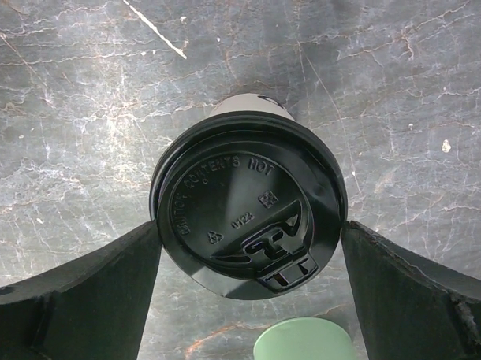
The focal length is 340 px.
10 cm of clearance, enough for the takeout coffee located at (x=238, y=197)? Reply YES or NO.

YES.

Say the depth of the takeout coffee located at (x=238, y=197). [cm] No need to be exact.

14

